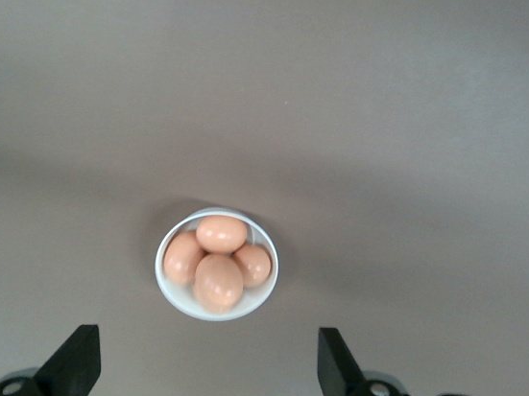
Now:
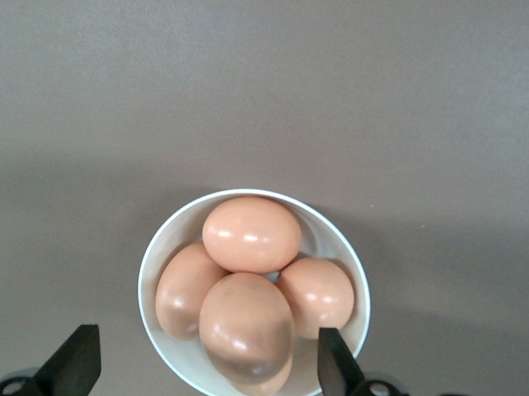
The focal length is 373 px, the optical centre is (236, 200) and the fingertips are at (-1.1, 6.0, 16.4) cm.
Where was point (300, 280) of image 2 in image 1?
[245, 258]
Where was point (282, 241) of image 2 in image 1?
[237, 237]
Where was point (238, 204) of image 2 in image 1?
[216, 218]
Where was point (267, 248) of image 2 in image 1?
[229, 241]
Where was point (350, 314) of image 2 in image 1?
[268, 275]
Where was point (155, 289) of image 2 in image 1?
[163, 255]
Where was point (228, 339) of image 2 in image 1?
[212, 288]
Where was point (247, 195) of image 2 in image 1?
[220, 212]
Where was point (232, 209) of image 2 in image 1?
[213, 221]
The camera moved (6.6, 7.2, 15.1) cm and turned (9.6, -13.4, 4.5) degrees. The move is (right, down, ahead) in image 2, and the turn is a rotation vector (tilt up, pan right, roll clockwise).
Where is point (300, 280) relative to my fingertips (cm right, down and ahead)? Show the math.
Match in image 1: (245, 258)
Lens distortion: small
Corrected for the turn = (245, 258) rotated by (-9.6, 13.4, -4.5) degrees = (344, 323)
Parallax in x = 344 - 300 = 44 px
Pixels from centre = 344 - 236 = 108 px
Depth = (focal length * move right - pixels from centre * move ahead) / parallax = (373 * 6.6 - 108 * 15.1) / 44 = (2461.8 - 1630.8) / 44 = 831 / 44 = 18.9 cm
Right of the camera = (x - centre x) * depth / focal length = (300 - 236) * 18.9 / 373 = 3.2 cm
Down from the camera = (y - centre y) * depth / focal length = (280 - 200) * 18.9 / 373 = 4.1 cm
Offset = (right, down, depth) - fingertips = (3.2, 4.1, 18.9) - (-1.1, 6.0, 16.4) = (4.3, -1.9, 2.5) cm
Between the fingers? no
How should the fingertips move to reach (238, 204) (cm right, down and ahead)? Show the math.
Match in image 1: (216, 218)
Lens distortion: small
Corrected for the turn = (216, 218) rotated by (-9.6, 13.4, -4.5) degrees = (309, 281)
Parallax in y = 281 - 204 = 77 px
Pixels from centre = 281 - 200 = 81 px
Depth = (focal length * move down - pixels from centre * move ahead) / parallax = (373 * 7.2 - 81 * 15.1) / 77 = (2685.6 - 1223.1) / 77 = 1462.5 / 77 = 19.0 cm
Right of the camera = (x - centre x) * depth / focal length = (238 - 236) * 19.0 / 373 = 0.1 cm
Down from the camera = (y - centre y) * depth / focal length = (204 - 200) * 19.0 / 373 = 0.2 cm
Offset = (right, down, depth) - fingertips = (0.1, 0.2, 19.0) - (-1.1, 6.0, 16.4) = (1.2, -5.8, 2.6) cm
Between the fingers? no
